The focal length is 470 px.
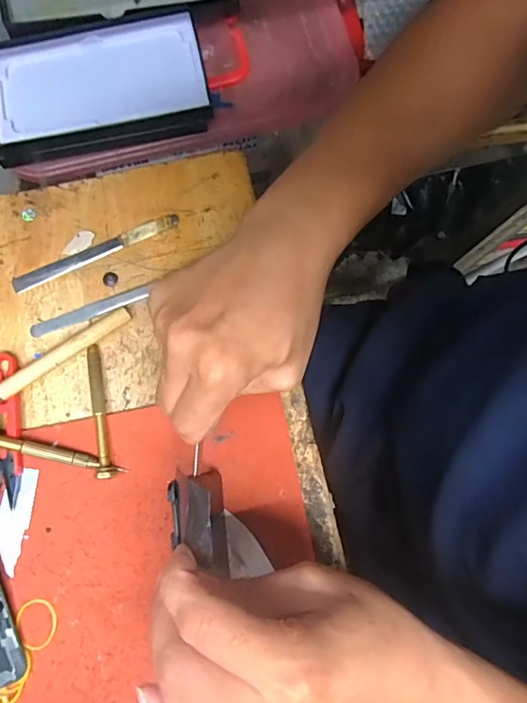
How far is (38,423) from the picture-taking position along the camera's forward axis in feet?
1.034

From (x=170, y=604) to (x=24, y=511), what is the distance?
147mm

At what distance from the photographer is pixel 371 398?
48.1 cm

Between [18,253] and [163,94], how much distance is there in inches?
6.69

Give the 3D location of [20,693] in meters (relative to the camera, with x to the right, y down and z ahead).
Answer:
(-0.150, 0.212, 0.277)

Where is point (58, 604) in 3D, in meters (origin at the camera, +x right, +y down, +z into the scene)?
(-0.132, 0.164, 0.292)

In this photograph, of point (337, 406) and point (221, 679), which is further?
point (337, 406)

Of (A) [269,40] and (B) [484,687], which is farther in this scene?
(A) [269,40]

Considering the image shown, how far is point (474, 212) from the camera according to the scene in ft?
2.486

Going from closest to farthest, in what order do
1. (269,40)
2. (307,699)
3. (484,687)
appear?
(307,699) < (484,687) < (269,40)

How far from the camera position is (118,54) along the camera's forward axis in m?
0.378

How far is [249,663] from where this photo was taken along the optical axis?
18.9 centimetres

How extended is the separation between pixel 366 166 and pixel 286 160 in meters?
0.236

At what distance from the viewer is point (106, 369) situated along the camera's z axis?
32.8 centimetres

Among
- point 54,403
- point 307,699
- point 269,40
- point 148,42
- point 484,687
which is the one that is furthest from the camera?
point 269,40

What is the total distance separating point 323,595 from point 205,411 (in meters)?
0.105

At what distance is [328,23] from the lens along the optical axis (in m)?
0.433

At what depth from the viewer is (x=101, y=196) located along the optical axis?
0.351 meters

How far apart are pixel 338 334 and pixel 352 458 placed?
0.498ft

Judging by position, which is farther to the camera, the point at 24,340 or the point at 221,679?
the point at 24,340

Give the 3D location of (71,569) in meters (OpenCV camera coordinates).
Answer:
(-0.125, 0.142, 0.296)

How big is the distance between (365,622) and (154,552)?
14.4 cm

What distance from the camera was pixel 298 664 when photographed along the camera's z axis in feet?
0.624
